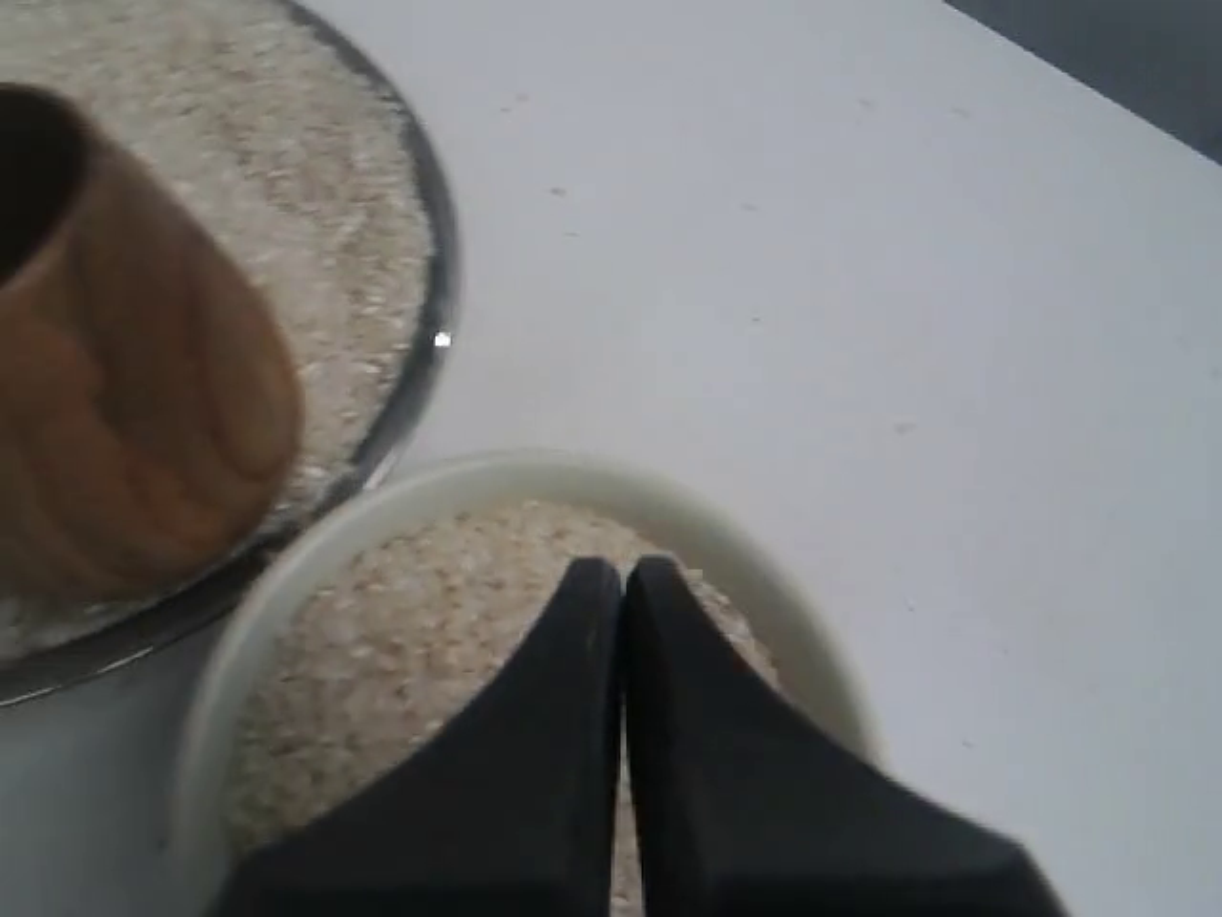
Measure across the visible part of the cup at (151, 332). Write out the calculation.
True size: about 7.5 cm
Edges: (151, 176), (151, 597)
Size in pixels = 597 - 176 = 421 px
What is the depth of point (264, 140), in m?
0.262
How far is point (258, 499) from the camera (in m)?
0.176
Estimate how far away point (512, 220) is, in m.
0.300
